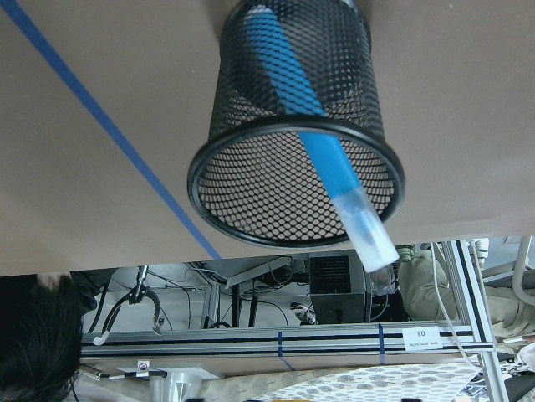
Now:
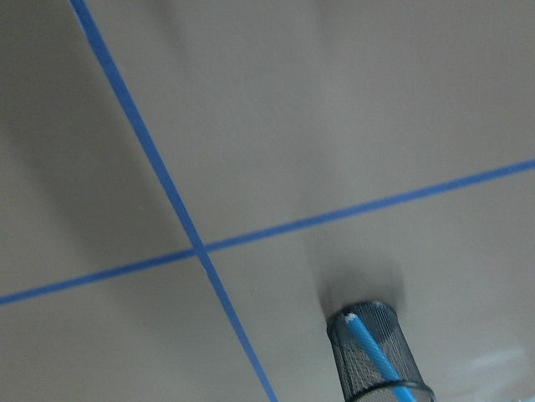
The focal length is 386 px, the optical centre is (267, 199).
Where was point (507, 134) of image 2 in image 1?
out of view
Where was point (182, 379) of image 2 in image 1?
out of view
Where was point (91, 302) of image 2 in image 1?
out of view
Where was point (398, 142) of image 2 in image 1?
out of view
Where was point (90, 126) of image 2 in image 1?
out of view
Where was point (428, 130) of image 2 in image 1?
out of view
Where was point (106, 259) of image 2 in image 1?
out of view
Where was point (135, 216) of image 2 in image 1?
out of view
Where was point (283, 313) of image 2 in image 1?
out of view
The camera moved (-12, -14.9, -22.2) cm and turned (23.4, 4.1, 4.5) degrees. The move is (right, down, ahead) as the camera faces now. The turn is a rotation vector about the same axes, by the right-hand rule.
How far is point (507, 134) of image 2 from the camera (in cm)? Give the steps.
Match in image 1: out of view, so can't triangulate
Depth: about 32.6 cm
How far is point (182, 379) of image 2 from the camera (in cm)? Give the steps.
Match in image 1: out of view, so can't triangulate
Depth: about 47.6 cm
